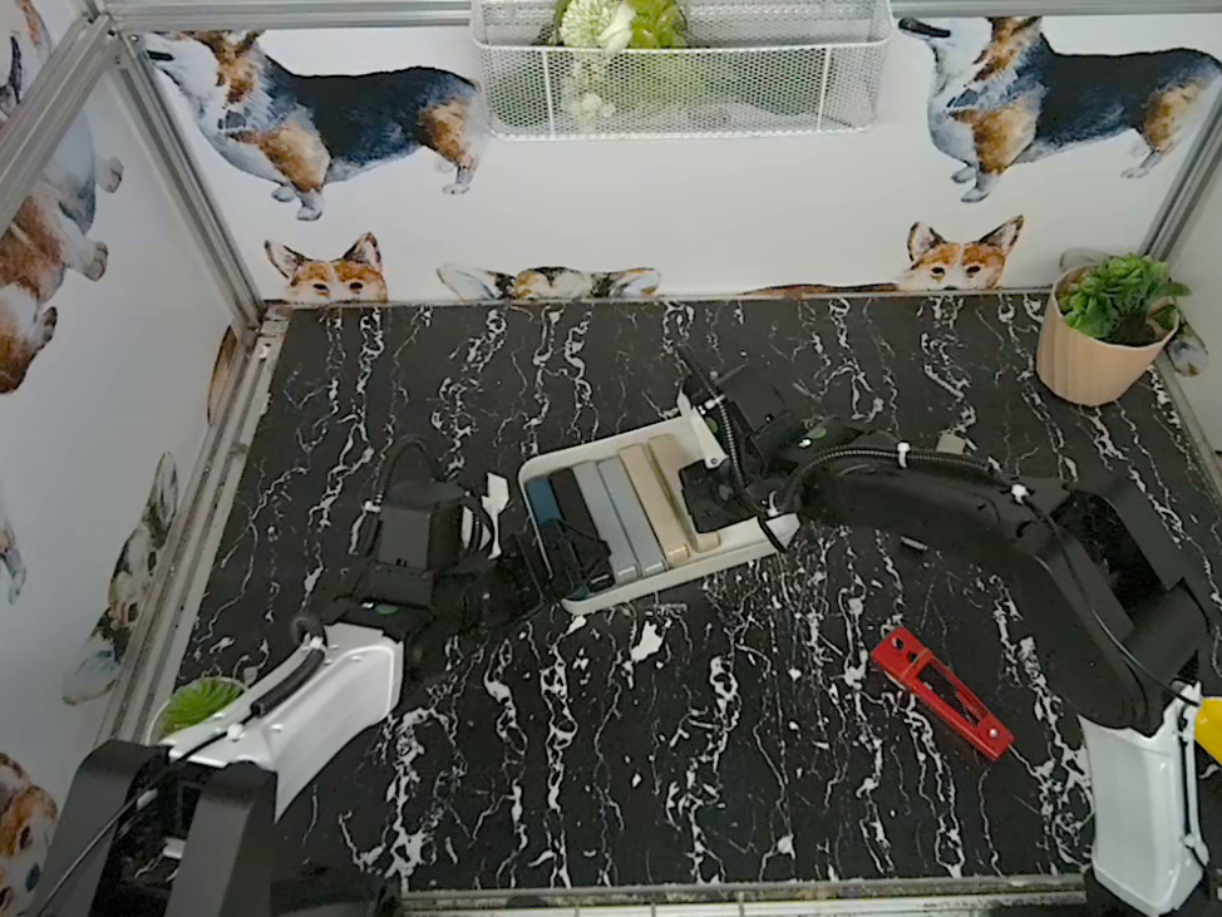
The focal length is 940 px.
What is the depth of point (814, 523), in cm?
71.4
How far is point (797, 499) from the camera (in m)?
0.710
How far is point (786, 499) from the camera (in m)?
0.711
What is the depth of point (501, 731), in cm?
88.1
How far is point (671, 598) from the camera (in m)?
0.969
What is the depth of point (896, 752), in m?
0.868
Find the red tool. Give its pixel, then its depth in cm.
(900, 655), 91.3 cm
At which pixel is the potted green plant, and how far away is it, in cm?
(1108, 321), 103.2 cm
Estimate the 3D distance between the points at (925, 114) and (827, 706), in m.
0.663
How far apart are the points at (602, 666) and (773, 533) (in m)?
0.222
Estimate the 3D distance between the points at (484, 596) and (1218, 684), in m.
0.709
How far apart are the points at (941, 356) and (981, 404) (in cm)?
8.4
